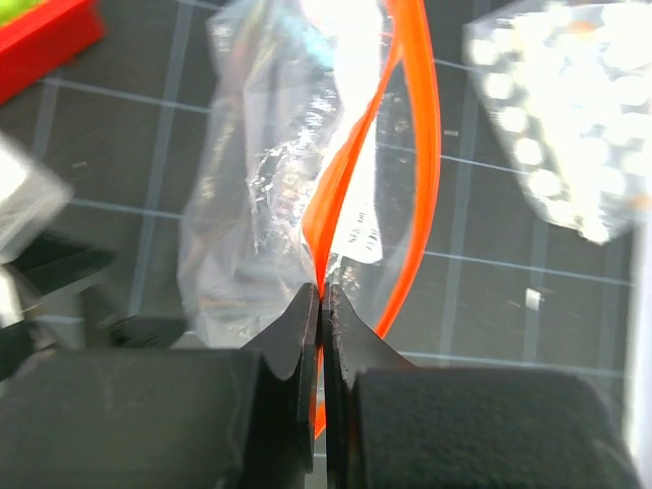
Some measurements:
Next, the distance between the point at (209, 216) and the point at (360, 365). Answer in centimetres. Close to 33.4 centimetres.
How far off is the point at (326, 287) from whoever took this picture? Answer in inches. Its depth is about 5.4 inches.
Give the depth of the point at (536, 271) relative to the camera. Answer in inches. Its depth is about 17.9 inches.
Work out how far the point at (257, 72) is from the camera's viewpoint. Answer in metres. I'd estimate 0.389 metres.
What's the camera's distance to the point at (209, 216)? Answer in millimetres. The depth is 383 millimetres.
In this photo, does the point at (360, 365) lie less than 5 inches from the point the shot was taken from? Yes
